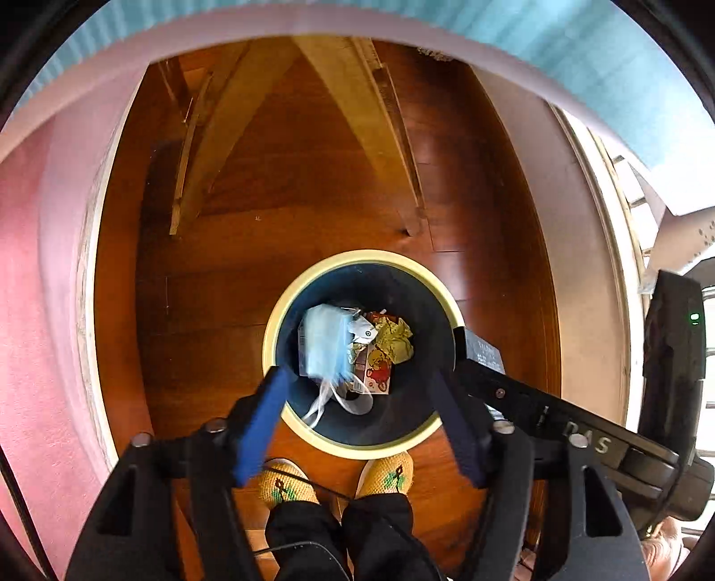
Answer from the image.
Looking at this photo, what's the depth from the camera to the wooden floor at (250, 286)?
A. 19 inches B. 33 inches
A.
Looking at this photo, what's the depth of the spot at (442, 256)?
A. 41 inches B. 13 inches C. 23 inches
C.
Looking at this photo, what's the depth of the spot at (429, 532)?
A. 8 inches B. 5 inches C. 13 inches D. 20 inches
D.
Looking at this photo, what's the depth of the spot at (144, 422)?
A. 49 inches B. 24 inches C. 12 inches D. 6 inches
C.
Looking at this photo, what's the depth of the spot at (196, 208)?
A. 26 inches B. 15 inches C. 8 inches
B.
